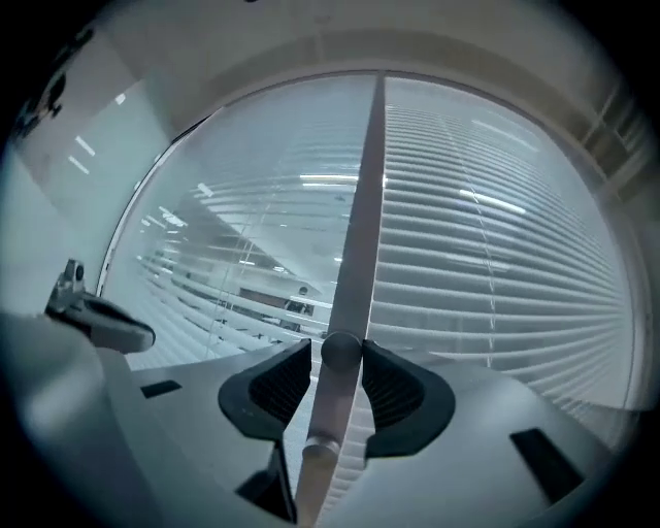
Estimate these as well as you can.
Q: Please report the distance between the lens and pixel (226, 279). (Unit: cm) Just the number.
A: 18.8
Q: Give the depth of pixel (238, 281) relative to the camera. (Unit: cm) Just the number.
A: 18.3
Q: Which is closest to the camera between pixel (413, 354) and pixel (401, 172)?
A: pixel (413, 354)
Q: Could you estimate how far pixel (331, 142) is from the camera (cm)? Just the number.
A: 22.1
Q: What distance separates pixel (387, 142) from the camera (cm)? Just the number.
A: 19.0
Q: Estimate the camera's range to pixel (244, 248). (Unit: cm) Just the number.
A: 19.8
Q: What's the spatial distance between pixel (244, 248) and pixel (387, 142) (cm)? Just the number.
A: 25.5
